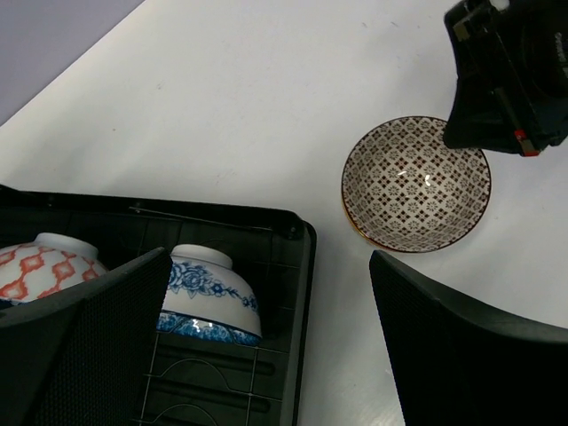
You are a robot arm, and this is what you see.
- The spot at (x=128, y=120) and the orange-lattice bowl seen at (x=44, y=266): which is further from the camera? Answer in a sentence.
- The spot at (x=128, y=120) lies farther out.
- The spot at (x=489, y=213) and the spot at (x=82, y=312): which is further from the camera? Answer in a sentence.
- The spot at (x=489, y=213) lies farther out.
- The spot at (x=295, y=51) and the blue-patterned bowl seen at (x=209, y=297): which is further from the camera? Answer in a sentence.
- The spot at (x=295, y=51) lies farther out.
- The spot at (x=319, y=361) and the spot at (x=79, y=406): which is further from the camera? Answer in a sentence.
- The spot at (x=319, y=361) lies farther out.
- Work out how far the spot at (x=337, y=374) is from the camera's viewpoint. Answer in a sentence.
- It's about 32.4 centimetres away.
- So how far is the orange-lattice bowl seen at (x=44, y=266) from the blue-patterned bowl seen at (x=209, y=297)? Tell me briefly.
- Around 13.1 centimetres.
- Please give distance of the spot at (x=82, y=312) from the spot at (x=295, y=51). Tell me briefly.
- Just about 43.2 centimetres.
